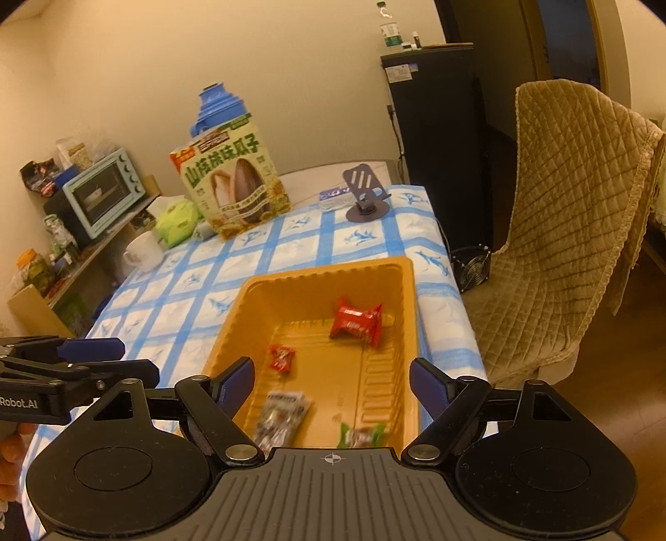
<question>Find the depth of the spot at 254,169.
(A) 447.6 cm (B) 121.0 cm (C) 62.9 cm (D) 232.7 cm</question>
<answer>(C) 62.9 cm</answer>
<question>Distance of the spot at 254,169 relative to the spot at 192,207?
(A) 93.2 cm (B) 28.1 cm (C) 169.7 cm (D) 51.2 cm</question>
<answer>(B) 28.1 cm</answer>
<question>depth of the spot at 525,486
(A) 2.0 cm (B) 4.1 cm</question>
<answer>(B) 4.1 cm</answer>
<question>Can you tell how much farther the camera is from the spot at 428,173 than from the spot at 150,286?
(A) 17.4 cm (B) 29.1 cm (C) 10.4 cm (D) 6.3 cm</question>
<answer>(B) 29.1 cm</answer>
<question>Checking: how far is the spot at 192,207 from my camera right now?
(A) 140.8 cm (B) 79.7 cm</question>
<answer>(B) 79.7 cm</answer>
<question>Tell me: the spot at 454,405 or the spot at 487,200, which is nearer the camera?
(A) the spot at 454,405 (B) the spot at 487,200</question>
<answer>(A) the spot at 454,405</answer>
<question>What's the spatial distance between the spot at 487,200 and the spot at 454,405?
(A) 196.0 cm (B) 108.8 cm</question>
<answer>(B) 108.8 cm</answer>
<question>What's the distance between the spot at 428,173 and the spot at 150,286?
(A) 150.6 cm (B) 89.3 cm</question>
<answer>(B) 89.3 cm</answer>
